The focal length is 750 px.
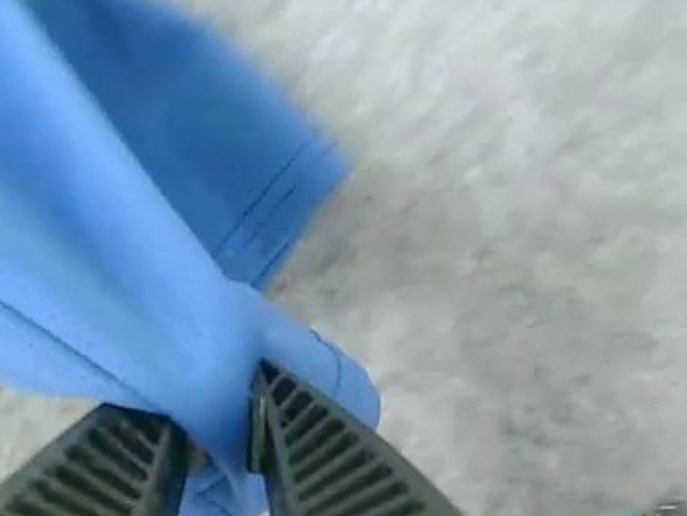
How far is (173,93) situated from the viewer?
0.826 ft

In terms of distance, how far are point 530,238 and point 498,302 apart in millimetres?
30

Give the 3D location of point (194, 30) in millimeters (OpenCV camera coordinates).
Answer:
(-51, -78, 251)

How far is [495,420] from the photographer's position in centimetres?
31.7

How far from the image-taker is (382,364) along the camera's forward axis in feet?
0.993

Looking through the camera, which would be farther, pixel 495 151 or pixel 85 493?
pixel 495 151

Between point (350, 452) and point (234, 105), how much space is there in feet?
0.573

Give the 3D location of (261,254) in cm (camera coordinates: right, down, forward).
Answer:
(-2.9, -0.1, 26.5)

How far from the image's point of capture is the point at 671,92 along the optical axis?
12.84 inches

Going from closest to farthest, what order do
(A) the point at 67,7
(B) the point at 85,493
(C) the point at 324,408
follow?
(B) the point at 85,493 < (C) the point at 324,408 < (A) the point at 67,7

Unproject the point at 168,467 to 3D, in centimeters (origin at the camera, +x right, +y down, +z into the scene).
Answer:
(-2.5, 3.0, 10.7)

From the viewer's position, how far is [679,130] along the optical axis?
329 mm

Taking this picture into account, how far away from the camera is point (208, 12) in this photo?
27.3cm

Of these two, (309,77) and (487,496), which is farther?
(487,496)

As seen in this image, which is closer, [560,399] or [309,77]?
[309,77]

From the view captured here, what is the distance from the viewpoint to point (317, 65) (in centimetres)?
28.6

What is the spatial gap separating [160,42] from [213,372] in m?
0.161

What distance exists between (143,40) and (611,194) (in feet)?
0.655

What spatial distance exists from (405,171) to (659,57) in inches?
4.72

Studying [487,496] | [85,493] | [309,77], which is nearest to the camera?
[85,493]

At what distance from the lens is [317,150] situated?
0.873 ft

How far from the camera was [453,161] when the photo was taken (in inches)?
11.97

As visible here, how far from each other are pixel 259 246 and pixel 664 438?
0.202 meters
